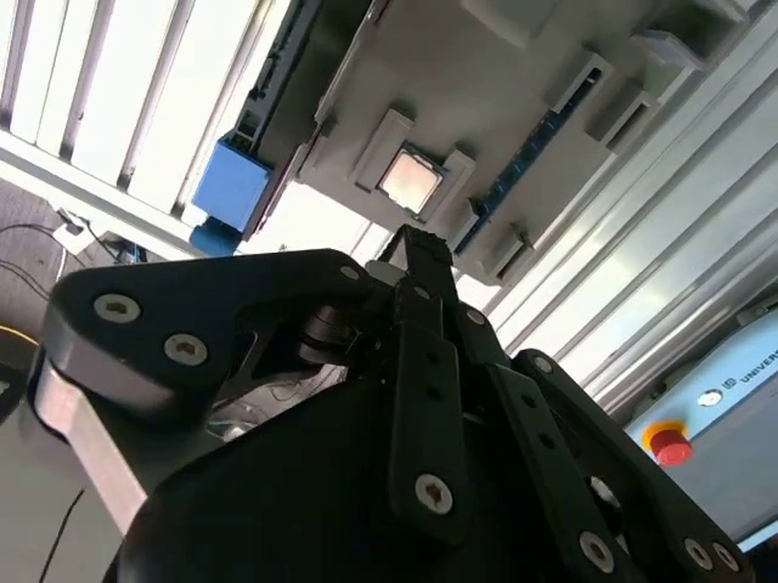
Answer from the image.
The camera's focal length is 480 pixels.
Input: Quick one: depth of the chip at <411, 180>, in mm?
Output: 312 mm
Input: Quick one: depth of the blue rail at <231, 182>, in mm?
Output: 167 mm
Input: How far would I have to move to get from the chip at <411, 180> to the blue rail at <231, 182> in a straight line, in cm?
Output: 16.4 cm
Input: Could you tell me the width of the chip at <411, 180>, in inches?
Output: 1.2 in
